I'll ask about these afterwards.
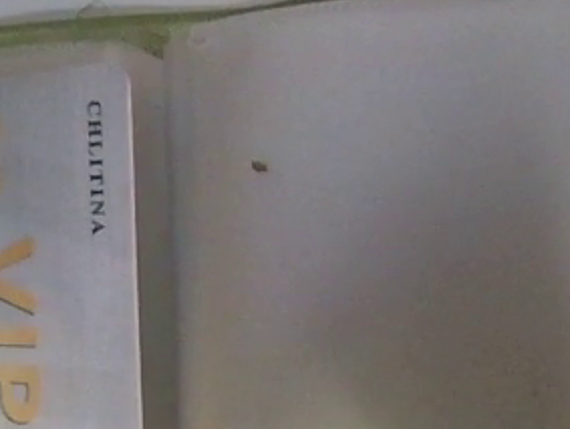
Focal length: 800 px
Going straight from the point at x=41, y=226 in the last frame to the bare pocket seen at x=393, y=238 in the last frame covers 5.1 centimeters.
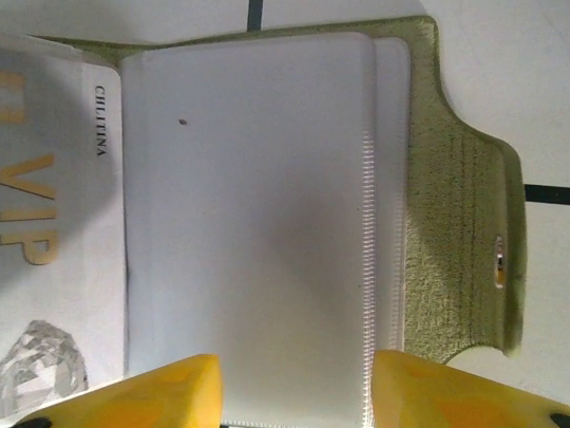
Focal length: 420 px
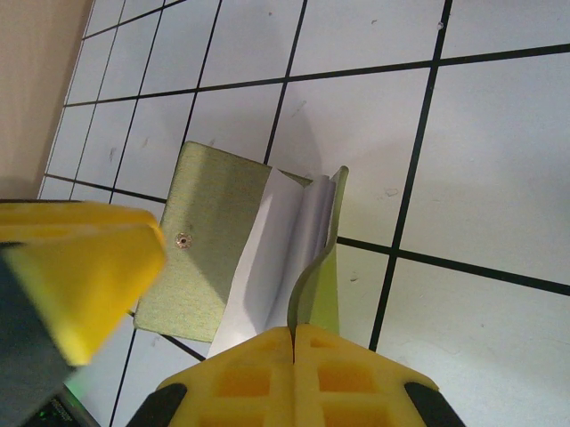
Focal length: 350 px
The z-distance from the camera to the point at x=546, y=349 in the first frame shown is 8.8 centimeters.
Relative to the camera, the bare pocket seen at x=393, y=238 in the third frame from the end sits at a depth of 9.5 centimeters.
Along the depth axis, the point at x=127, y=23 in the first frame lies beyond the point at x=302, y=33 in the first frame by 2.3 centimeters.
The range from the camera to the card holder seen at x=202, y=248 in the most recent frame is 18.7 centimeters.
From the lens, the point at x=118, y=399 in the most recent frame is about 28.9 centimeters away.
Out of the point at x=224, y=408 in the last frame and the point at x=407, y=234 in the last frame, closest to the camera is the point at x=224, y=408 in the last frame.
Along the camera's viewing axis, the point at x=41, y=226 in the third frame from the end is 11.5 centimeters out.
